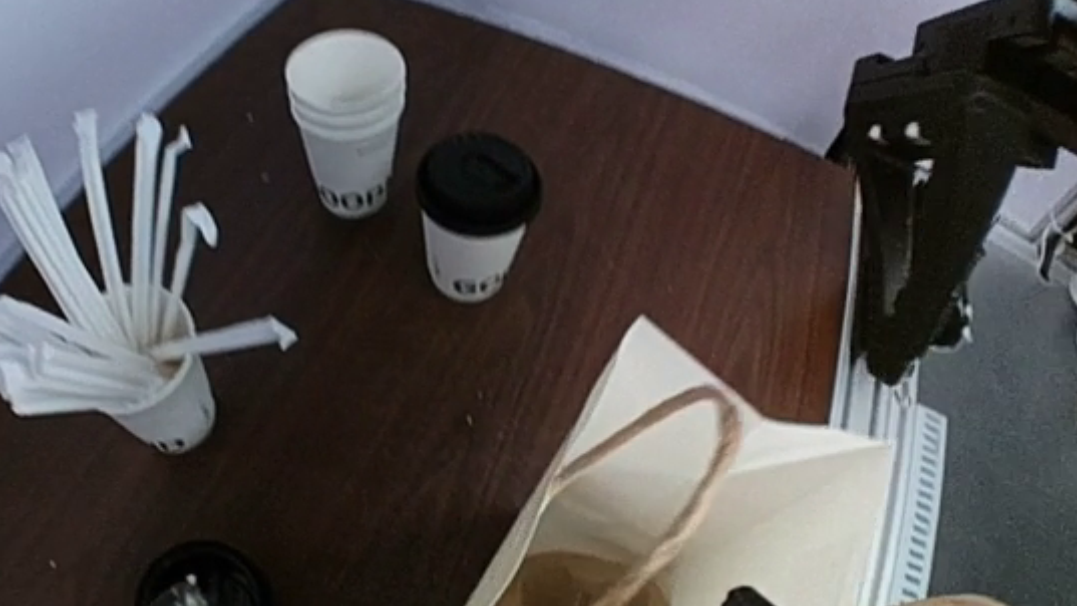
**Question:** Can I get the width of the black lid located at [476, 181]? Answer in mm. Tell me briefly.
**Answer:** Looks like 83 millimetres.

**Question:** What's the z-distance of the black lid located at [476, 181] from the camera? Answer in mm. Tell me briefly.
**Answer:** Maybe 450 millimetres.

